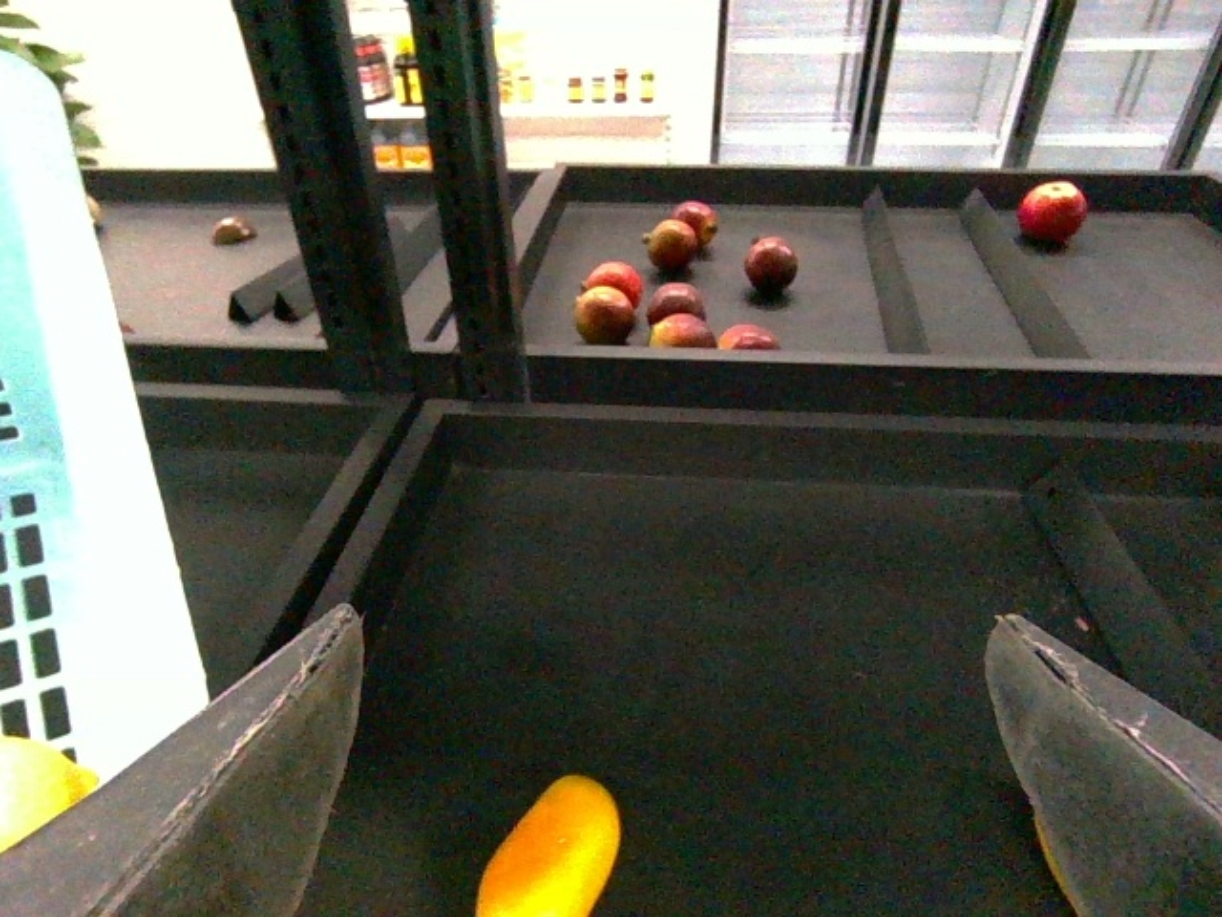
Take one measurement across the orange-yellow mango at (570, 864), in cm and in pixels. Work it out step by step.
Physical size ≈ 6.5 cm
Opposite edges: (509, 834), (606, 883)
Apparent size = sqrt((606 - 509)^2 + (883 - 834)^2) = 109 px
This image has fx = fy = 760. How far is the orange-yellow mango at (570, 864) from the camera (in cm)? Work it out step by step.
Depth = focal length * physical size / apparent size = 760 * 6.5 / 109 = 45.3 cm
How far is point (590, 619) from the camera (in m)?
0.655
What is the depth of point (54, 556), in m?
0.349
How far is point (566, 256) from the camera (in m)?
1.286
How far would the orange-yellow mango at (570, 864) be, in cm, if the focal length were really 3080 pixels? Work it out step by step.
Depth = focal length * physical size / apparent size = 3080 * 6.5 / 109 = 183.7 cm
